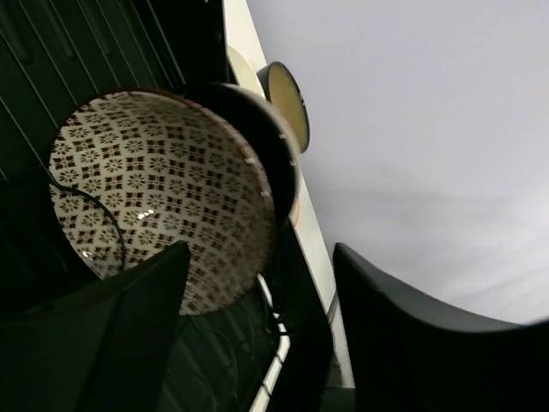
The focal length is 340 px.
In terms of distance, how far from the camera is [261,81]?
0.399 meters

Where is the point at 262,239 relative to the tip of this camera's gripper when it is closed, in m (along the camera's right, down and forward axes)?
(0.000, -0.002, 0.016)

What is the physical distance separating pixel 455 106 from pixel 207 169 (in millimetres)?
495

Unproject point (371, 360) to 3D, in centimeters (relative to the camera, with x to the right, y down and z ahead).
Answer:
(2.6, 4.1, 8.9)

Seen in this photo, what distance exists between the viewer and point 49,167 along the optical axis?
0.163 meters

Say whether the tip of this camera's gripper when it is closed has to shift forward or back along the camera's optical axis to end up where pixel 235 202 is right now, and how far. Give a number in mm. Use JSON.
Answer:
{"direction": "forward", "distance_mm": 51}

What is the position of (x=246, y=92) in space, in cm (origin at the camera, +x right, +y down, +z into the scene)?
(-1.5, -6.6, 19.1)

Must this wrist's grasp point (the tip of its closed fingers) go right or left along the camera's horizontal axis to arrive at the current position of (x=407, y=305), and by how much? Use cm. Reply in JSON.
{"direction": "right", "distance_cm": 3.7}

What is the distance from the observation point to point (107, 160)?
18.4 cm

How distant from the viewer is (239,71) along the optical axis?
0.369m

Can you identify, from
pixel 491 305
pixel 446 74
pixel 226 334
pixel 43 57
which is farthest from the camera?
pixel 491 305

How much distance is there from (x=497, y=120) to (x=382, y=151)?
18.1 centimetres

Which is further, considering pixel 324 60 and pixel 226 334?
pixel 324 60

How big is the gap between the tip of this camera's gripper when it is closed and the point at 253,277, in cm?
2.2

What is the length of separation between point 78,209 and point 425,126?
21.44 inches

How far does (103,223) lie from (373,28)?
0.521 meters

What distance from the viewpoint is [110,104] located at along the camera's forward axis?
145 mm

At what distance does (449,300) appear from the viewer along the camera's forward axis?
2.213ft

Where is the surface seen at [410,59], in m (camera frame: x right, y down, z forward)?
(0.219, -0.237, 0.532)

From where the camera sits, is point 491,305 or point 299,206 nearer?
point 299,206

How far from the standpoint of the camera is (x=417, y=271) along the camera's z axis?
2.216 feet

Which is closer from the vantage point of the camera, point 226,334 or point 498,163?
point 226,334

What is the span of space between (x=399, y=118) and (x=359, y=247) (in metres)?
0.270

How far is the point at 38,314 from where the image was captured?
67 millimetres

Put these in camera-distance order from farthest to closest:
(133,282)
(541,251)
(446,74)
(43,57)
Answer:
(541,251), (446,74), (43,57), (133,282)

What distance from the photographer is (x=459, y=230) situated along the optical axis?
0.612 meters

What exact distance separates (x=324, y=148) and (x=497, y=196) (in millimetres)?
307
